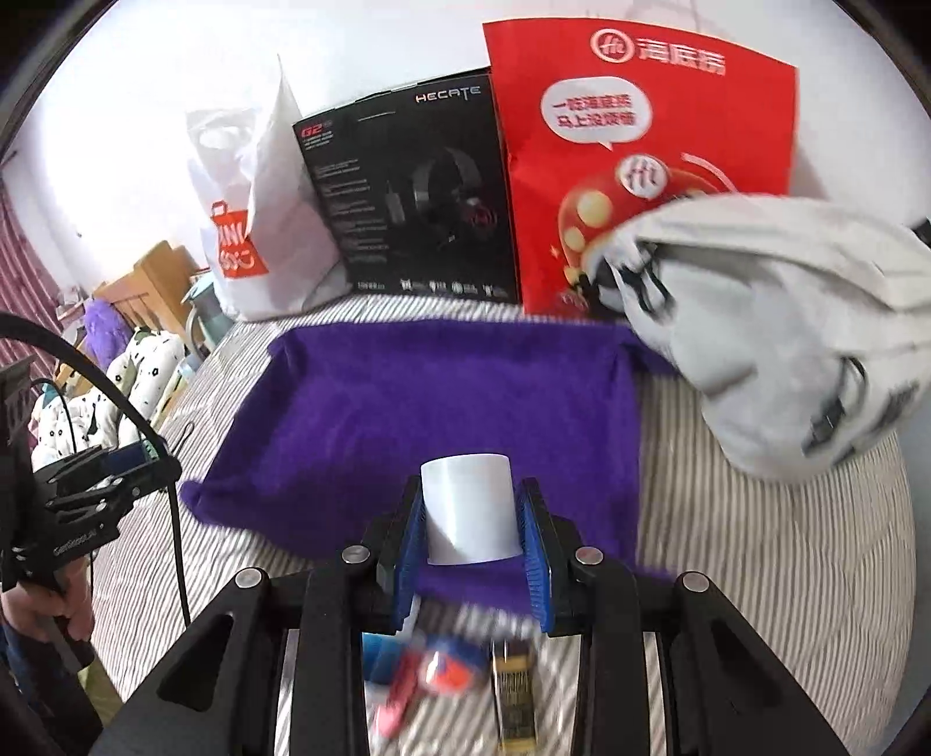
* **the white cylinder width estimate (metres):** 0.03
